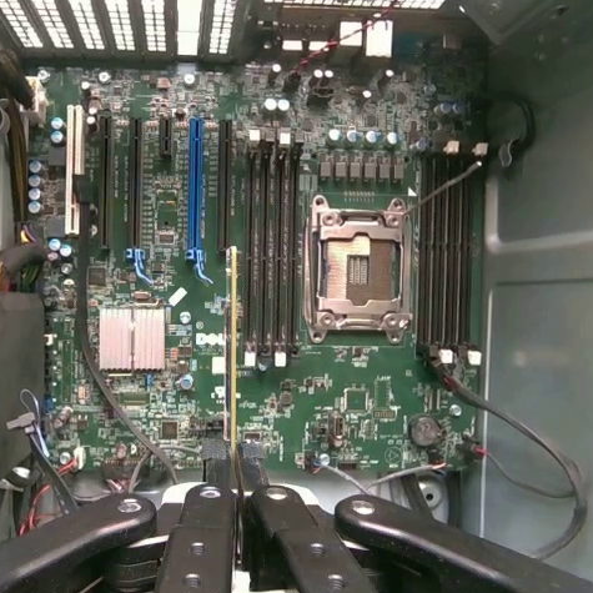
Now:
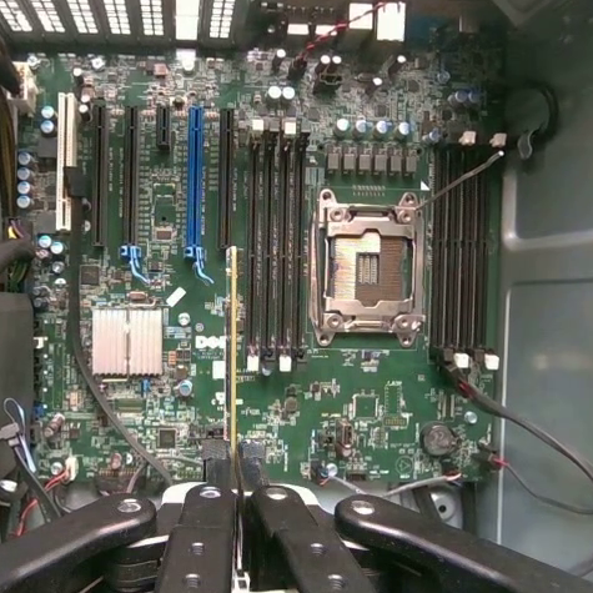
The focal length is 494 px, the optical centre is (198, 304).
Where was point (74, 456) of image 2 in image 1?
[81, 446]
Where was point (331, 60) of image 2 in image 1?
[323, 74]
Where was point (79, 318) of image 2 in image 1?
[86, 317]
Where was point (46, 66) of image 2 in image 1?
[56, 80]
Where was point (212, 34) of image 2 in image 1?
[212, 50]
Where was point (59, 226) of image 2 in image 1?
[68, 230]
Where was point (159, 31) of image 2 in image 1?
[161, 47]
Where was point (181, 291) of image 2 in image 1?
[182, 291]
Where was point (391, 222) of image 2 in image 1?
[380, 226]
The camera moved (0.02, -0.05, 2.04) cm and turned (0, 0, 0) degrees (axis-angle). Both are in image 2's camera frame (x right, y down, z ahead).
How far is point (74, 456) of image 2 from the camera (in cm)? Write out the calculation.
Same point in image 1: (81, 446)
Lens distortion: small
Without the rotation = (81, 446) rotated by (0, 0, 0) degrees = (81, 446)
Parallax in y = 446 − 456 = -10 px
Pixels from centre = 446 − 304 = 142 px
Depth = (focal length × move down − pixels from centre × move ahead) ÷ parallax = (494 × (-0.05) − 142 × 2.04) ÷ (-10) = (-24.7 − 289.68) ÷ (-10) = -314.38 ÷ (-10) = 31.4 cm
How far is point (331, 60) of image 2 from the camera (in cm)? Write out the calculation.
Same point in image 1: (323, 74)
Lens distortion: small
Without the rotation = (323, 74) rotated by (0, 0, 0) degrees = (323, 74)
Parallax in y = 74 − 60 = 14 px
Pixels from centre = 74 − 304 = -230 px
Depth = (focal length × move down − pixels from centre × move ahead) ÷ parallax = (494 × (-0.05) − (-230) × 2.04) ÷ 14 = (-24.7 − (-469.2)) ÷ 14 = 444.5 ÷ 14 = 31.8 cm
